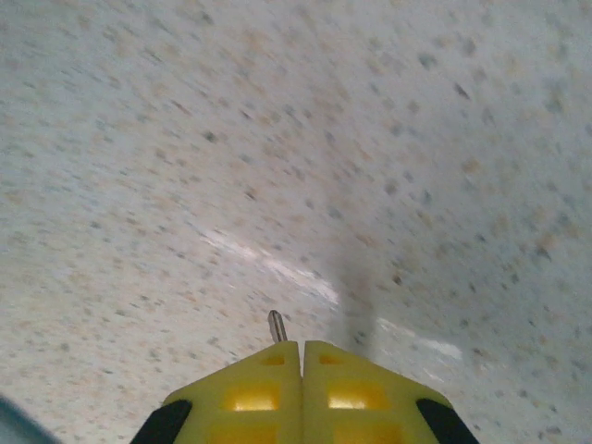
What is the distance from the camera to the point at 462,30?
0.089 m

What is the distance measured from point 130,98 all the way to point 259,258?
76 millimetres

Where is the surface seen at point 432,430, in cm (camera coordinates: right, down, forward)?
(2.0, 3.1, 5.4)

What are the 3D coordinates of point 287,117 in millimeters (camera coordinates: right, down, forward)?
(-3, -33, 111)

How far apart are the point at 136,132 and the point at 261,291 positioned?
0.075m

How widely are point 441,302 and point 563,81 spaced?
0.207ft

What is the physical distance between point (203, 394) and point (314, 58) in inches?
3.57

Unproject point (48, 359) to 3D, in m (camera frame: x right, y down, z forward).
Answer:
(-0.130, 0.070, 0.187)

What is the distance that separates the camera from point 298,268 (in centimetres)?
12.0

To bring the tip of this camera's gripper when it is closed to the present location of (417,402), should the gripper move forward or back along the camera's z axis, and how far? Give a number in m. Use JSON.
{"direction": "back", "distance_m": 0.032}

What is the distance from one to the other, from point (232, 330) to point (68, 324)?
0.095 metres

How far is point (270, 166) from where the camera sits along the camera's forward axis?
0.381 ft

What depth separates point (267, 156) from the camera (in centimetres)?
11.6

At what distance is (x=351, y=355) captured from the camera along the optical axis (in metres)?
0.081

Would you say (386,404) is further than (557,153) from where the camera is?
No

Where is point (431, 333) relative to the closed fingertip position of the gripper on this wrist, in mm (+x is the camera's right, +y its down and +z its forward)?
(39, -2, 14)

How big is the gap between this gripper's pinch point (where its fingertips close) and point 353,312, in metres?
0.029

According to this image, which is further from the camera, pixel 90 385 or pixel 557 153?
pixel 90 385

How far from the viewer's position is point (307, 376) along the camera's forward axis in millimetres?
71

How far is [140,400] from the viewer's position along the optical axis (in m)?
0.165

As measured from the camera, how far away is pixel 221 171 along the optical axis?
124 mm

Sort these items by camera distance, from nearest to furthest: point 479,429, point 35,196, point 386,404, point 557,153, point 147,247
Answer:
point 386,404 → point 557,153 → point 479,429 → point 147,247 → point 35,196

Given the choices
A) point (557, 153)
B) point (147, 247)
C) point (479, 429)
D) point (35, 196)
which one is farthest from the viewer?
point (35, 196)

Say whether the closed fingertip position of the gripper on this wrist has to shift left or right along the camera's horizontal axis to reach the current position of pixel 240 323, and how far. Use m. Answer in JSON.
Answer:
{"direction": "left", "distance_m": 0.022}

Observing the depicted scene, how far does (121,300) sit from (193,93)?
0.307ft

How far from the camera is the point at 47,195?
161mm

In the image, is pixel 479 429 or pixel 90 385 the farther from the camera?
pixel 90 385
